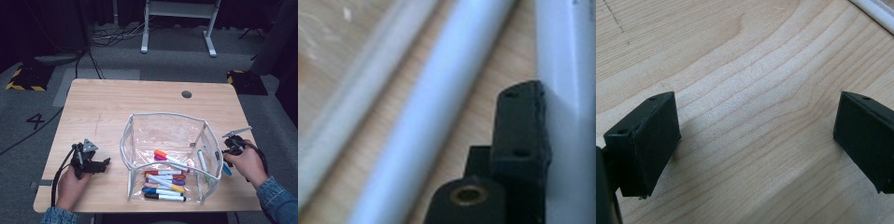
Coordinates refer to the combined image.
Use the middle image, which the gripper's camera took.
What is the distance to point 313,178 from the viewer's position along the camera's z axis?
147 millimetres

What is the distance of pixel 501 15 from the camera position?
5.14 inches

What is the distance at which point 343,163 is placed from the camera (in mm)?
150

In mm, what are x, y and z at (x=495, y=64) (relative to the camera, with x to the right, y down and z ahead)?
(15, -15, 140)

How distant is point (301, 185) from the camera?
0.484 ft

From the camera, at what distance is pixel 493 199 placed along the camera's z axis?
0.069m

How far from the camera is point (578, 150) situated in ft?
0.297

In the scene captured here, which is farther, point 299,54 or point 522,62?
point 299,54

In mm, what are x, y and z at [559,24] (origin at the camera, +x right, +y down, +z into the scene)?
(24, -18, 94)

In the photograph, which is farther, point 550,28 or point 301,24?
point 301,24

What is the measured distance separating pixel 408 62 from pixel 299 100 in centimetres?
3.9

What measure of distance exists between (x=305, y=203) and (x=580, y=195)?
9.1 centimetres

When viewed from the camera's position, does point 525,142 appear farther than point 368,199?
No

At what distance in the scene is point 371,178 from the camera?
0.134 metres

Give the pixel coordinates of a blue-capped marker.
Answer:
[569, 108]

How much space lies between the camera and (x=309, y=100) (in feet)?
0.518

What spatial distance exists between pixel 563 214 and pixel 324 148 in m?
0.082
